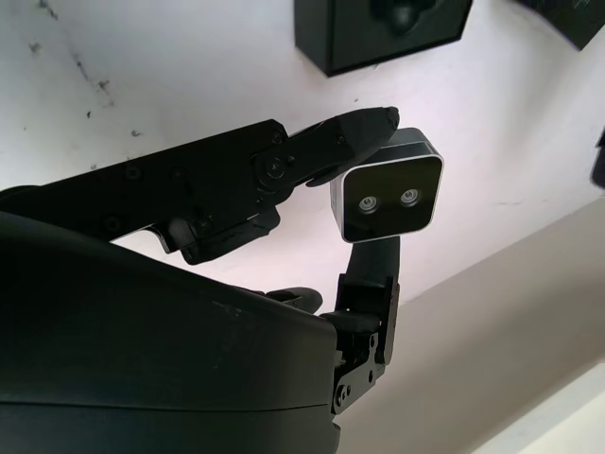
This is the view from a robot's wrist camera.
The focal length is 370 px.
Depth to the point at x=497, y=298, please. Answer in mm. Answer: Close to 982 mm.
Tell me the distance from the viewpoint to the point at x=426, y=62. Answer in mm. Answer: 270 mm or so.
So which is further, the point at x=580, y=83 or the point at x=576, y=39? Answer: That would be the point at x=580, y=83.
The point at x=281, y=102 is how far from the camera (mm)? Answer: It's about 237 mm away.
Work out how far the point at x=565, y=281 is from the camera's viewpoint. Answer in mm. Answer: Approximately 1001 mm.
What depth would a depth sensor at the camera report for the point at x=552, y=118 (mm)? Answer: 429 mm from the camera.
